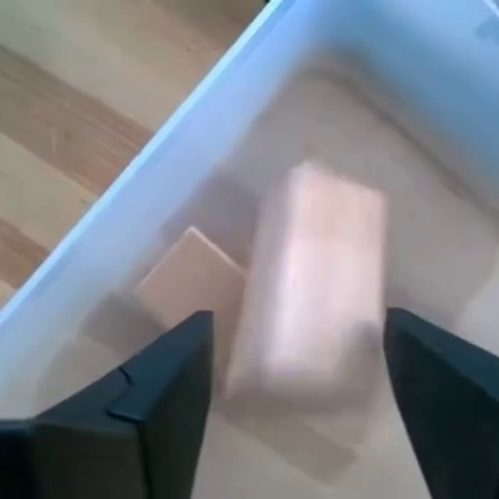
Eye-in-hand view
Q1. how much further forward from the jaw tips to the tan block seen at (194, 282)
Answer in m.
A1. 0.057

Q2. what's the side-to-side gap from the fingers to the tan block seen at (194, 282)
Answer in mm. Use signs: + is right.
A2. -36

